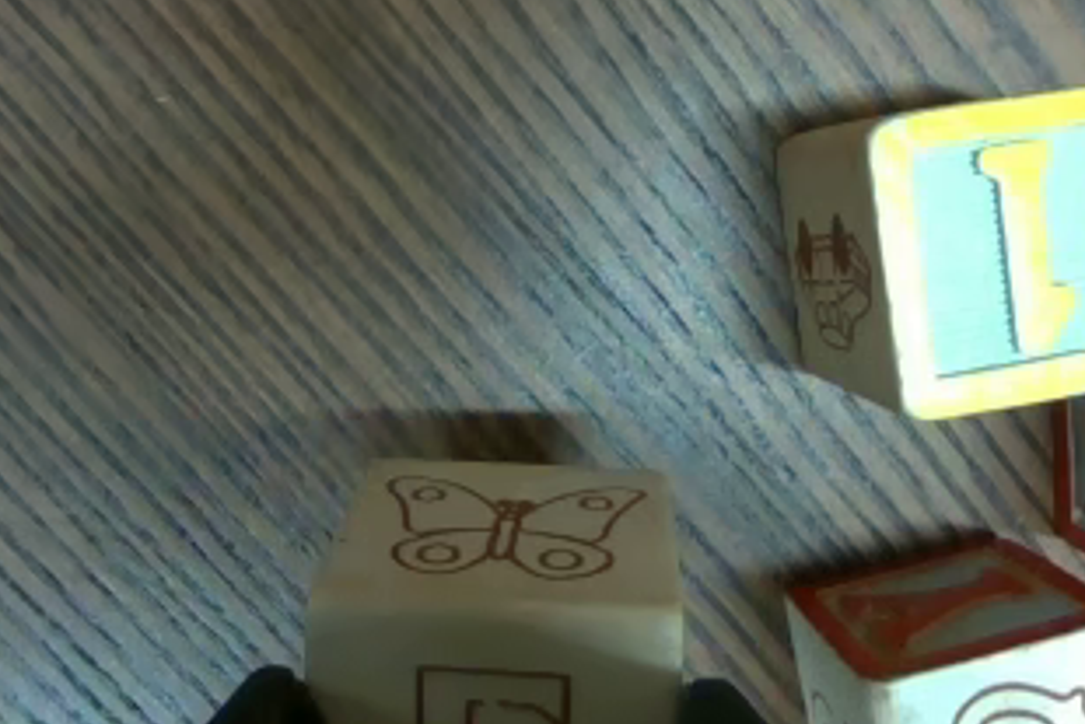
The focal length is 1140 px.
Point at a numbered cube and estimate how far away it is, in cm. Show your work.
Location: (491, 655)
Edges: (311, 671), (678, 691)
Span in the image = sqrt((678 - 311)^2 + (691 - 671)^2) = 368 px
True span ≈ 2.8 cm
Depth = focal length * true span / span in the image = 1140 * 2.8 / 368 = 8.7 cm
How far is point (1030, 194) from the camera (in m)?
0.109
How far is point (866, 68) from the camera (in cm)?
13.7
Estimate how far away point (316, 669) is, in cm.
8.7
